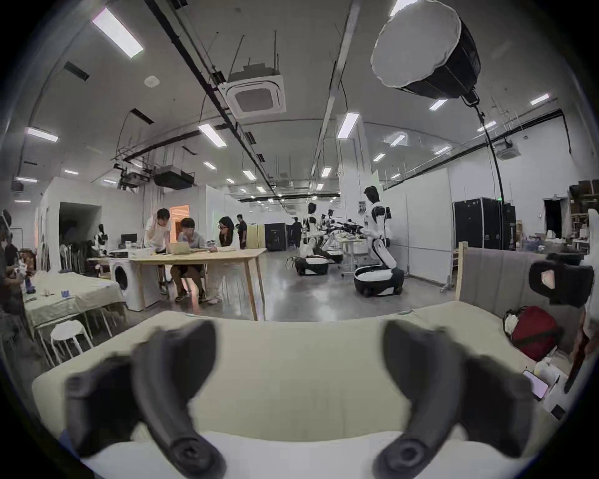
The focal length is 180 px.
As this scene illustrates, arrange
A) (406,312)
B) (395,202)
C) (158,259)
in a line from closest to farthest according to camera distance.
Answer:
(406,312)
(158,259)
(395,202)

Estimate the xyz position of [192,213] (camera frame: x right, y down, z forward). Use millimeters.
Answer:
(-4232, -1040, 6176)

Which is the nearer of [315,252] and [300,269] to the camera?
[300,269]

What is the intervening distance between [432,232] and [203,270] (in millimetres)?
3555

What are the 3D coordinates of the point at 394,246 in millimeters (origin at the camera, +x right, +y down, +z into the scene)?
(1963, 143, 3356)

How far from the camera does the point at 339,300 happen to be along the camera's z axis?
230.6 cm

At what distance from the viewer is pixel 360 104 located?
14.752 feet

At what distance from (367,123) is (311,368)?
7556 mm

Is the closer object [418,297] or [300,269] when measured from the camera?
[418,297]

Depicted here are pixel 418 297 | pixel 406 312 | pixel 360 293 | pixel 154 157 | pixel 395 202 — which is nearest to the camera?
pixel 406 312

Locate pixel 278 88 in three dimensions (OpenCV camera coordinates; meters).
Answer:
(-0.338, -2.444, 2.166)

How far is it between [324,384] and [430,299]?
216.2 centimetres

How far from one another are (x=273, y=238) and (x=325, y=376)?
7.30 meters

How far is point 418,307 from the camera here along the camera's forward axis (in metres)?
1.70

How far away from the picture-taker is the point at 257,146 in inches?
281.93

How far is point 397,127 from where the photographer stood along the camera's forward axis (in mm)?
5497

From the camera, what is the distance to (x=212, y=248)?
2151mm

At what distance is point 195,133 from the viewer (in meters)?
3.63

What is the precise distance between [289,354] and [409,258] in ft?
10.10

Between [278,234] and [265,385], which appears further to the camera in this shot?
[278,234]

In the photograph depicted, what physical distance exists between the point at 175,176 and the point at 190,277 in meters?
5.09

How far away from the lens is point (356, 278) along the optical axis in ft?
7.85

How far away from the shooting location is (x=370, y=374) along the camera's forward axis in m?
0.45
